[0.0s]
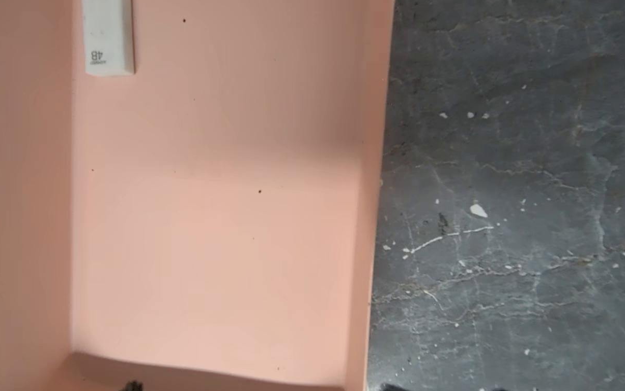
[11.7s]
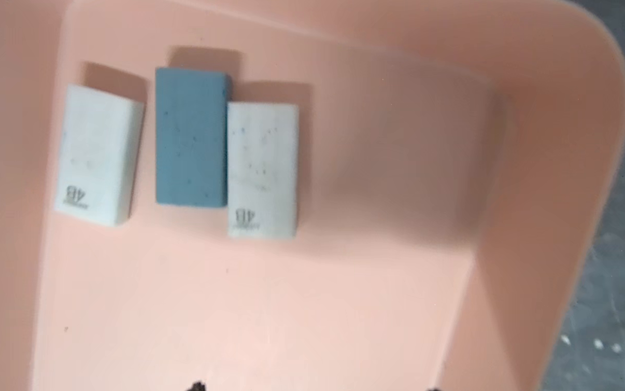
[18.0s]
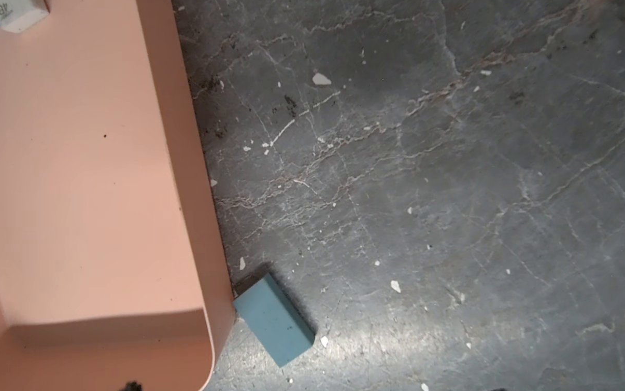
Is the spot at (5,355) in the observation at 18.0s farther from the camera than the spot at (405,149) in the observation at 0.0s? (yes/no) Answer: yes
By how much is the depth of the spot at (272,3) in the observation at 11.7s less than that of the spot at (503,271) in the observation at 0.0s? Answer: 0.064m
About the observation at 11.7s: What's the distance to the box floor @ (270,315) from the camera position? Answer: 0.139m
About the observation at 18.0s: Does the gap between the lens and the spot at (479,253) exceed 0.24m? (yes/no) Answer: no
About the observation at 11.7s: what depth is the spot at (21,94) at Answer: 0.119m
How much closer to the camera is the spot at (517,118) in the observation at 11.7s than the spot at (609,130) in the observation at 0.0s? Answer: 0.052m
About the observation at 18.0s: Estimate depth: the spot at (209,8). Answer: 0.182m
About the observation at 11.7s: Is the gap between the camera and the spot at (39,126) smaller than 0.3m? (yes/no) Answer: yes
